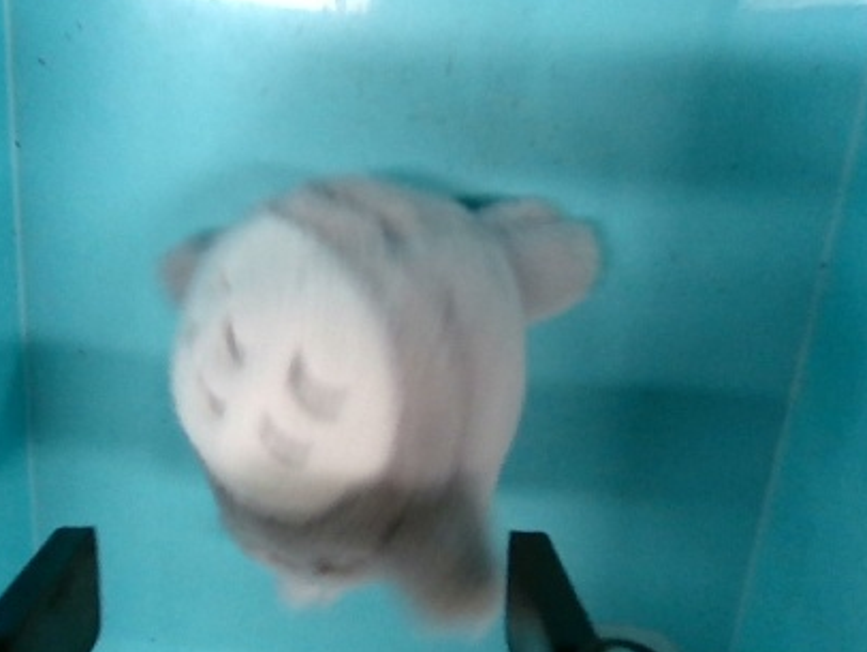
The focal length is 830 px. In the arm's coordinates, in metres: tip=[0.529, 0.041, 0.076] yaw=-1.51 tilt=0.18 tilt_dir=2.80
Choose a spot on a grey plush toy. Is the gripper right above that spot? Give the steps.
Grey plush toy: at (355, 394)
Spot straight below the gripper: (304, 572)
Gap right in the picture ≈ 0.011 m
Gap up in the picture ≈ 0.040 m
Picture right, in the arm's axes = (cos(yaw), sin(yaw)) = (cos(-1.51), sin(-1.51)) = (0.061, -0.998)
Picture up, in the arm's axes = (-sin(yaw), cos(yaw)) = (0.998, 0.061)
Move = gap right × picture right + gap up × picture up = 0.011 × (0.061, -0.998) + 0.040 × (0.998, 0.061) = (0.041, -0.009) m
New position = tip + move = (0.529, 0.041) + (0.041, -0.009) = (0.570, 0.032) m
Length of the move = √(0.041² + (-0.009)²) = 0.042 m
Lined up (within 0.02 m)? 0.042 ≥ 0.02, so no
